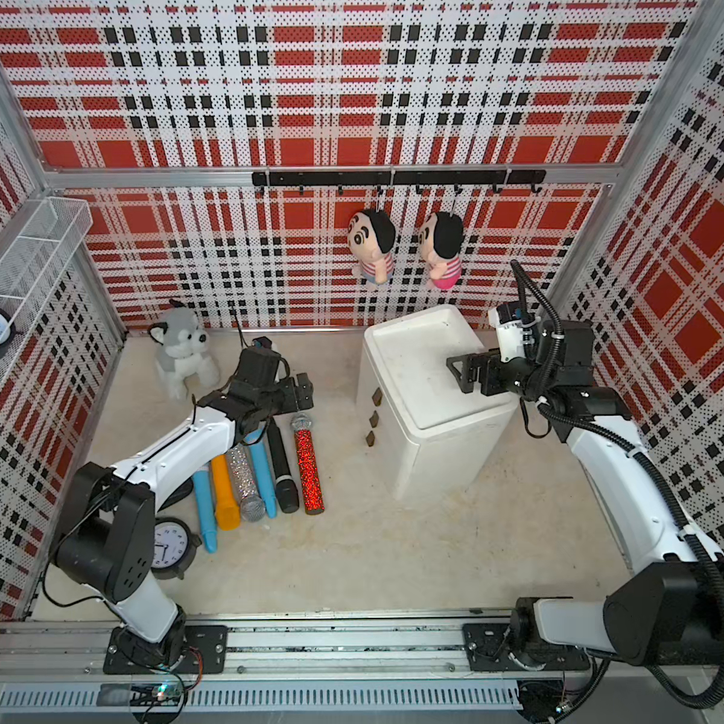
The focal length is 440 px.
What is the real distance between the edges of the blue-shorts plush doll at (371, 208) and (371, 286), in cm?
16.6
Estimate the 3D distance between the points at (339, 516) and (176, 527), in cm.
32.4
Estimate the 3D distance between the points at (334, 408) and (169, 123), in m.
0.690
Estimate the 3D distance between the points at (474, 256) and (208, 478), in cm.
82.9
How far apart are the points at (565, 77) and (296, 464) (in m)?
0.897
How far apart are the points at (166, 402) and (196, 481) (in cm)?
25.8
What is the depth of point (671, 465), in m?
0.825
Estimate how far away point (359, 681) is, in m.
0.731
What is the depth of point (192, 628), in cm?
76.4
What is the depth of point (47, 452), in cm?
95.2
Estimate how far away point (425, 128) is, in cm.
86.3
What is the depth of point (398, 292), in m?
1.213
